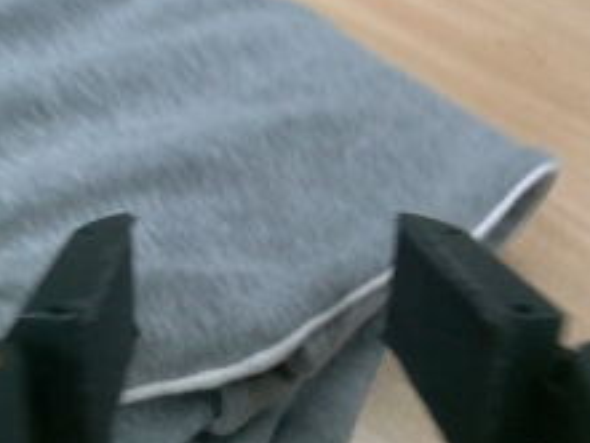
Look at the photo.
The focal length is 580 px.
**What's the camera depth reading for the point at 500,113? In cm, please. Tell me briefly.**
The point at 500,113 sits 23.4 cm from the camera.

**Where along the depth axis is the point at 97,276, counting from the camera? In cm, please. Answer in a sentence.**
The point at 97,276 appears at a camera distance of 7.6 cm.

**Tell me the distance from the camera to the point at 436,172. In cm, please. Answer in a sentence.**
From the viewpoint of this photo, the point at 436,172 is 16.2 cm away.

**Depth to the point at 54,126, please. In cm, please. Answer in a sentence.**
The camera is separated from the point at 54,126 by 16.1 cm.

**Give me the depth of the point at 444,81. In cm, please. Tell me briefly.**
The point at 444,81 sits 23.8 cm from the camera.

